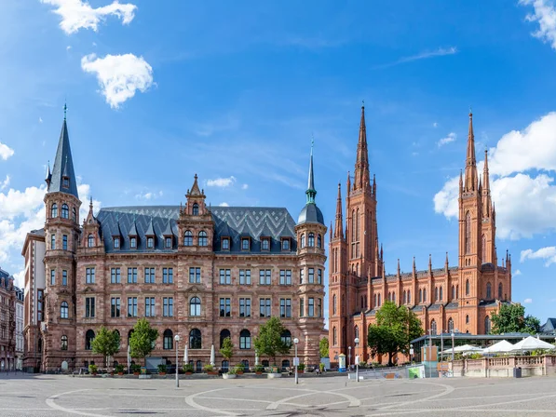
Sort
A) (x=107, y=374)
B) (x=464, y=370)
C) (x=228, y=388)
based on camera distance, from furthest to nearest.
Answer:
(x=107, y=374)
(x=464, y=370)
(x=228, y=388)

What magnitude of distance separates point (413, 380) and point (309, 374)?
19234mm

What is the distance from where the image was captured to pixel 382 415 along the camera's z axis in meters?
27.7

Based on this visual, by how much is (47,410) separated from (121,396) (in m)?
9.51

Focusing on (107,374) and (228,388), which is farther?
(107,374)

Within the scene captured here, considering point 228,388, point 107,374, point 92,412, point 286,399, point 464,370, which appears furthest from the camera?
point 107,374

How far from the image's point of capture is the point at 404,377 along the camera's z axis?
221 feet

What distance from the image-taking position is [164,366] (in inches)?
2845

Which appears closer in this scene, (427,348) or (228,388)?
(228,388)

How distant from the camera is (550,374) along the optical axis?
5067 centimetres

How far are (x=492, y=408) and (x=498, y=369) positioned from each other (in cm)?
2682

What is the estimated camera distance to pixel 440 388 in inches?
1675

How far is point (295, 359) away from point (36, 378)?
88.8 feet

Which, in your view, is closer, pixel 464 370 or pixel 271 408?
pixel 271 408

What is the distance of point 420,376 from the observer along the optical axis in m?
61.2

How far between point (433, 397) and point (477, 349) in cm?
4414

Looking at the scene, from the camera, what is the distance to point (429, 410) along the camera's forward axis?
28636 mm

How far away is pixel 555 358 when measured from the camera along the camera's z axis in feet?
170

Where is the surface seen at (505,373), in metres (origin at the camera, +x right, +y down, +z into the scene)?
(16.41, 11.94, 53.52)

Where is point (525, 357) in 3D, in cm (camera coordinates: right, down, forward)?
(1763, 1064, 5274)

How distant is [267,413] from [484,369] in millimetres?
31326

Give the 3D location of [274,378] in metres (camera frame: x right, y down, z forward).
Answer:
(-0.35, 15.78, 68.81)

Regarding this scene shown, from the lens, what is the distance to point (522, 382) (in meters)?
44.6
